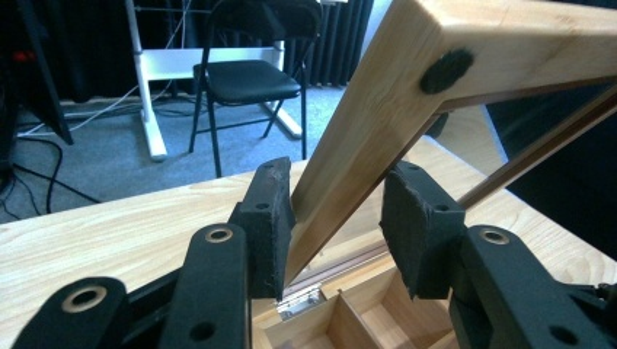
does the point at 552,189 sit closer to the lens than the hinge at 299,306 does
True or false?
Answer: false
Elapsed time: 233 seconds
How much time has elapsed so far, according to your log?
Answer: 233 seconds
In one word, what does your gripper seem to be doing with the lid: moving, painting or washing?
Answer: Moving
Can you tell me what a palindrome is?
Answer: A palindrome is a word or phrase that reads the same forwards and backwards, such as 'level'.
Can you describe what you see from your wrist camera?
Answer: My two dark gripper fingers are on either side of the raised, framed lid of a wooden box with compartments, which sits on a light wood-grain surface. Behind it are a black folding chair, a white-framed table or desk, dark curtains and some cables on a grey-blue carpet.
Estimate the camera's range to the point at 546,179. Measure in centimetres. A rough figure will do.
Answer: 114 cm
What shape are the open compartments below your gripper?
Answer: They are rectangular.
